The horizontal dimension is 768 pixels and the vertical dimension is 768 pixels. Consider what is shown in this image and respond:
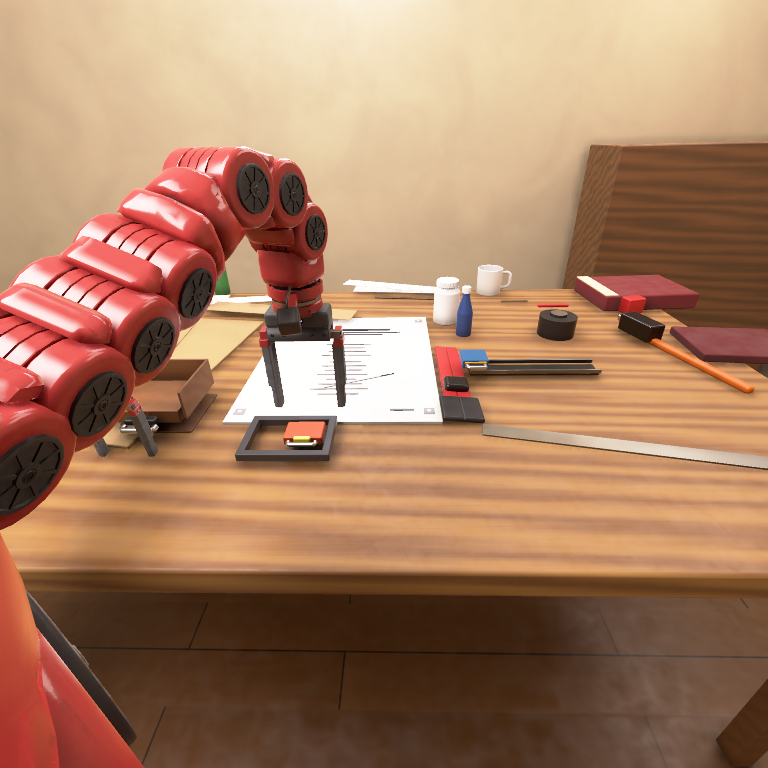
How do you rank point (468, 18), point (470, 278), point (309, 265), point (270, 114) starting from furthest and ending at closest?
point (470, 278), point (270, 114), point (468, 18), point (309, 265)

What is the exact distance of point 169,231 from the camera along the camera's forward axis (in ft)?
1.08

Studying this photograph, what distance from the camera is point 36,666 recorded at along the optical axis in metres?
0.08

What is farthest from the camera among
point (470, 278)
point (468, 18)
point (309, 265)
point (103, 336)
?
point (470, 278)

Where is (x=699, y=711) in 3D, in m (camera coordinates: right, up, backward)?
(0.781, -0.810, -1.043)

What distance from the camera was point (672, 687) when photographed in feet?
3.57

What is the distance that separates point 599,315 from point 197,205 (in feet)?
4.19

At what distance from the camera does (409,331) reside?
1216 millimetres

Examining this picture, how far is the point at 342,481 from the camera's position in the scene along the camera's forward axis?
0.70 m

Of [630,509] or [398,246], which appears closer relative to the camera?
[630,509]

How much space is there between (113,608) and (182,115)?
194.9 centimetres

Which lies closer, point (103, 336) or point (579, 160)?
point (103, 336)

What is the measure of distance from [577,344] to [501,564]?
30.21 inches

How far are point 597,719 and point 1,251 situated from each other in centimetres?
311.9

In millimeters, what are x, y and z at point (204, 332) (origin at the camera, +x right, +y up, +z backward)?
(-526, 151, -1235)

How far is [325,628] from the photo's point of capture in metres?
1.24

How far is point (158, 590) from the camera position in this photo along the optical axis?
0.58 metres

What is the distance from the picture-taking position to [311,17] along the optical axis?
167.0 cm

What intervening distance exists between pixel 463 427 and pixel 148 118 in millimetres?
2014

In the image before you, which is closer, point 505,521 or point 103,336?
point 103,336

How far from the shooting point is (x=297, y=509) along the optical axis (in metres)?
0.65

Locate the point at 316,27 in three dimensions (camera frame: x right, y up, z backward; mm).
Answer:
(-270, 1425, -1685)

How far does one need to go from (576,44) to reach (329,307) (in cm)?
190.2
